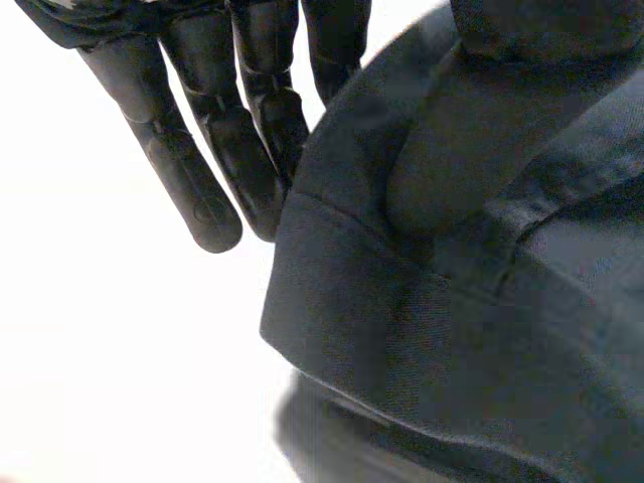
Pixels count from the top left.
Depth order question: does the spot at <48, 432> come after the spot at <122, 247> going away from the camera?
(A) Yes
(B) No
B
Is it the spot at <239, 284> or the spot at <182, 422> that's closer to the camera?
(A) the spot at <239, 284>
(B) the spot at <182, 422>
B
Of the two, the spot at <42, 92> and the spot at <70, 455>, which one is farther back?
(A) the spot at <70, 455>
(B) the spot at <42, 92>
B
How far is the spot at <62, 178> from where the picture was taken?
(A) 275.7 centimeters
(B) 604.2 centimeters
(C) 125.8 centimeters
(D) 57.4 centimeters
D
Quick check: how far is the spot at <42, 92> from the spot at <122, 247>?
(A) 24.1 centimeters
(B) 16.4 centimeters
A
